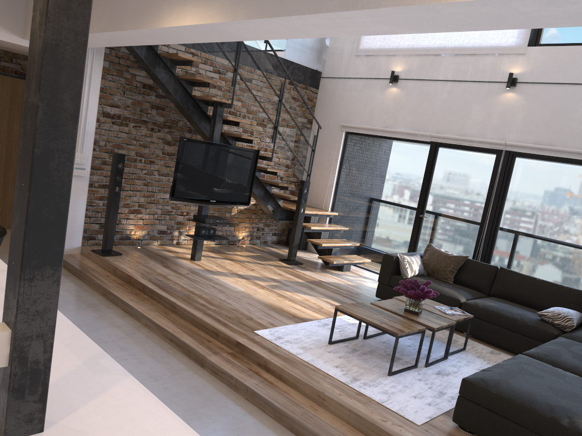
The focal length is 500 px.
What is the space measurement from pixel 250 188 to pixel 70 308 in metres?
2.75

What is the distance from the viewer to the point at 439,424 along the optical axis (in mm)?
3271

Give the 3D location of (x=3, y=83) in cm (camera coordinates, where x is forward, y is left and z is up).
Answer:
(671, 383, 190)

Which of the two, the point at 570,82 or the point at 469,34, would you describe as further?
the point at 469,34

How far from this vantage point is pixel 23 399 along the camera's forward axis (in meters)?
1.30

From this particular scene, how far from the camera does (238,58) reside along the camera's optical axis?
5927 millimetres

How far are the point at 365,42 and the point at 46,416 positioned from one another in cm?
738

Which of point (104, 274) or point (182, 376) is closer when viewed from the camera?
point (182, 376)

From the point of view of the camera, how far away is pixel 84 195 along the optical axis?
6037 mm

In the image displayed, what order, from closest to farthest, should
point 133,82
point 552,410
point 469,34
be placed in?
1. point 552,410
2. point 133,82
3. point 469,34

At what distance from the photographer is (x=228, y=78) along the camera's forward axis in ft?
19.5

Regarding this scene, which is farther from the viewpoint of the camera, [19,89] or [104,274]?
[19,89]

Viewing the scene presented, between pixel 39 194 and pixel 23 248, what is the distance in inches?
5.4

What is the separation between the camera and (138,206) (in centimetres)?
657

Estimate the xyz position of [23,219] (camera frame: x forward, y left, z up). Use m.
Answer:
(1.22, 0.65, 0.02)

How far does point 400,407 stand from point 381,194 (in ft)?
14.9

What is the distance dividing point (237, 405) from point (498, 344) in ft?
9.50

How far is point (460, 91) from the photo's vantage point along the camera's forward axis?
666 centimetres

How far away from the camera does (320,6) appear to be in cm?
237

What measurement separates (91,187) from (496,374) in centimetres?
488

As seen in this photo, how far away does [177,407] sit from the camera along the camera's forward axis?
330cm

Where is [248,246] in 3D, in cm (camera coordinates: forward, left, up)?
(796, 67, -32)

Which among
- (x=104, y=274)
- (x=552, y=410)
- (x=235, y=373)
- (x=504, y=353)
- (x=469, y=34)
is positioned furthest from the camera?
(x=469, y=34)
